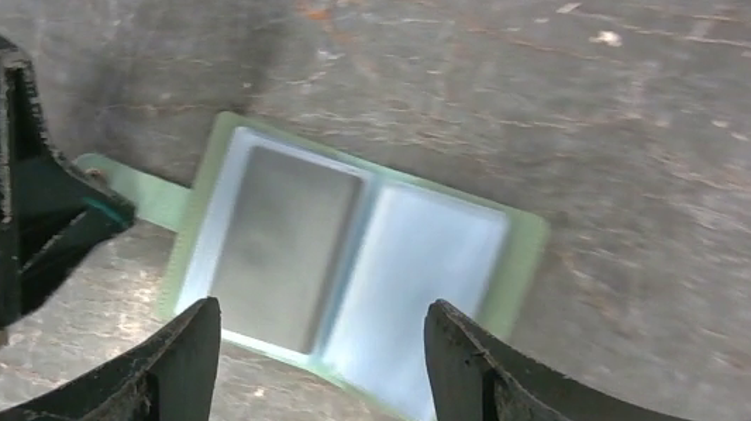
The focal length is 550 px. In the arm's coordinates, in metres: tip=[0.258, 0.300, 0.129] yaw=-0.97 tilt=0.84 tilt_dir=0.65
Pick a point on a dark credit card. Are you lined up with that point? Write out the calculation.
Dark credit card: pixel (295, 245)
Where the gripper would land if lowered straight down: (335, 273)
Gap right in the image ≈ -0.019 m
Gap up in the image ≈ 0.013 m
Image right, in the arm's axes = (cos(yaw), sin(yaw)) = (cos(-0.97), sin(-0.97)) = (0.565, -0.825)
Image up, in the arm's axes = (-sin(yaw), cos(yaw)) = (0.825, 0.565)
Move = gap right × image right + gap up × image up = -0.019 × (0.565, -0.825) + 0.013 × (0.825, 0.565) = (0.000, 0.023) m
New position = tip + move = (0.258, 0.300) + (0.000, 0.023) = (0.258, 0.323) m
Length of the move = √(0.000² + 0.023²) = 0.023 m
Lined up (within 0.02 m)? 0.023 ≥ 0.02, so no
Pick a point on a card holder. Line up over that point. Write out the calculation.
Card holder: pixel (526, 252)
Where the gripper would land if lowered straight down: (335, 273)
Gap right in the image ≈ 0.090 m
Gap up in the image ≈ 0.009 m
Image right, in the arm's axes = (cos(yaw), sin(yaw)) = (cos(-0.97), sin(-0.97)) = (0.565, -0.825)
Image up, in the arm's axes = (-sin(yaw), cos(yaw)) = (0.825, 0.565)
Move = gap right × image right + gap up × image up = 0.090 × (0.565, -0.825) + 0.009 × (0.825, 0.565) = (0.058, -0.069) m
New position = tip + move = (0.258, 0.300) + (0.058, -0.069) = (0.316, 0.231) m
Length of the move = √(0.058² + (-0.069)²) = 0.090 m
Already lined up (within 0.02 m)? 0.090 ≥ 0.02, so no
